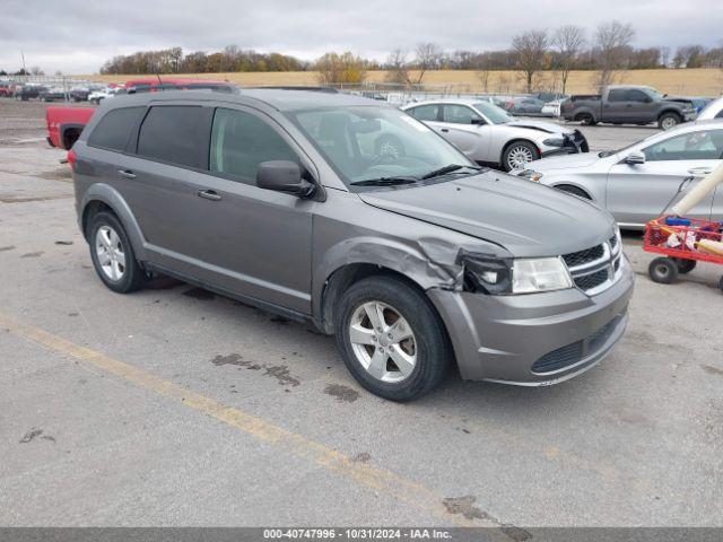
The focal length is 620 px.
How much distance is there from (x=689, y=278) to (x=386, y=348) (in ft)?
13.8

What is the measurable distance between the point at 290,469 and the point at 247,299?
1.66 metres

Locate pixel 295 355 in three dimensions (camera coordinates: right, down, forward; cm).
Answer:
(-47, 60, 444)

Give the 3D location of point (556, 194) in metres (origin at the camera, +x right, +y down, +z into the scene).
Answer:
(1.37, -0.53, 4.36)

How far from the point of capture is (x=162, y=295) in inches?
224

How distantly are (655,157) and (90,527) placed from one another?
23.9 ft

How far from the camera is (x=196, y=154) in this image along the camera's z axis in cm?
469

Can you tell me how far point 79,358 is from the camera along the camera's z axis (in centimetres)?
432

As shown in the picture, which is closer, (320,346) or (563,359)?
(563,359)

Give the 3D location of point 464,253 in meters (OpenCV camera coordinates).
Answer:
(0.55, -0.09, 3.30)

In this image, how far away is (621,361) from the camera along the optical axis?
4.36 m

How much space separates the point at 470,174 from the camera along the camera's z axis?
461 centimetres

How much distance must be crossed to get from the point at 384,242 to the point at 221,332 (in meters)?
1.86

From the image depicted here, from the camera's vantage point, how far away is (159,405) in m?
3.68

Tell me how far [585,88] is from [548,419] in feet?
249

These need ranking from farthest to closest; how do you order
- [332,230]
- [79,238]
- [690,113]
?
[690,113]
[79,238]
[332,230]

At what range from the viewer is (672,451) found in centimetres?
329

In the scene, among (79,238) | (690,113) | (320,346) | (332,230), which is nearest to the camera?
(332,230)

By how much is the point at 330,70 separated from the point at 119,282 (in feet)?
224

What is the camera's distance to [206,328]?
491cm

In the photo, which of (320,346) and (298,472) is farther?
(320,346)

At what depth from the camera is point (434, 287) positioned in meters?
3.36

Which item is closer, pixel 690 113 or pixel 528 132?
pixel 528 132
